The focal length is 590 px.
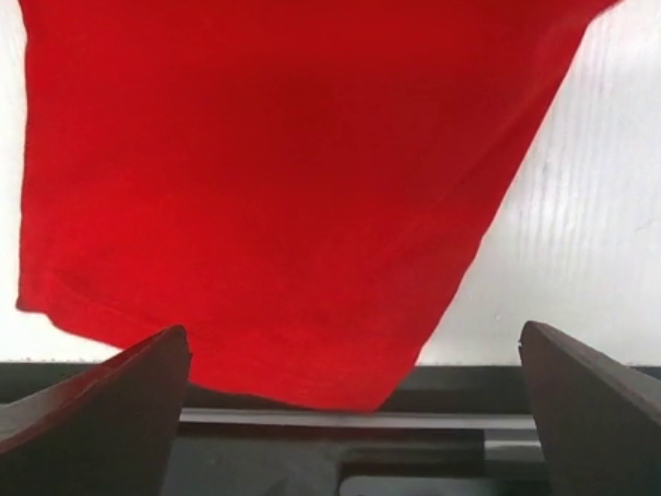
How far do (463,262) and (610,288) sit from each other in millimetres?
56

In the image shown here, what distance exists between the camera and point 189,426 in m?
0.270

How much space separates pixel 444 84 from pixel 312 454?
0.560 ft

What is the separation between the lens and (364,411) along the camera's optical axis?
0.255 metres

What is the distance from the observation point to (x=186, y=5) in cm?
19.0

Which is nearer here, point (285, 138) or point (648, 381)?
point (648, 381)

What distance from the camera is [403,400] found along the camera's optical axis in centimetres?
26.1

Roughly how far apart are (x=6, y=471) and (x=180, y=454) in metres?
0.211

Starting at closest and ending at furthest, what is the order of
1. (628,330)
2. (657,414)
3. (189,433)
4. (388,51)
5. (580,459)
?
(657,414), (580,459), (388,51), (628,330), (189,433)

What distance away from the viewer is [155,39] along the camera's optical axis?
0.195m

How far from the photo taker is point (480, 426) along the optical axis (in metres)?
0.257

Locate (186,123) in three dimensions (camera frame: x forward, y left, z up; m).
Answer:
(0.206, 0.050, 0.043)

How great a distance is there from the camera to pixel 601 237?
206mm

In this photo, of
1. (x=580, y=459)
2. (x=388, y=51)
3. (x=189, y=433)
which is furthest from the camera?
(x=189, y=433)

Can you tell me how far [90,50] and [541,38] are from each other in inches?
5.78

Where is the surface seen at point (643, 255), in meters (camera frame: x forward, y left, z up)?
(0.207, -0.114, -0.003)

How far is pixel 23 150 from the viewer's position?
0.727 feet

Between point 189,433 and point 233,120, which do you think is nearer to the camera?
point 233,120

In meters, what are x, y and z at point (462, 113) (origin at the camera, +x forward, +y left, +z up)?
(0.193, -0.044, 0.045)

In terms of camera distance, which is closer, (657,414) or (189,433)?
(657,414)

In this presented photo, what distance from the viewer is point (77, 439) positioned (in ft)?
0.303

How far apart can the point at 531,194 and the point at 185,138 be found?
123 mm

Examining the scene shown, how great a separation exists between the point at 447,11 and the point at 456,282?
3.76 inches
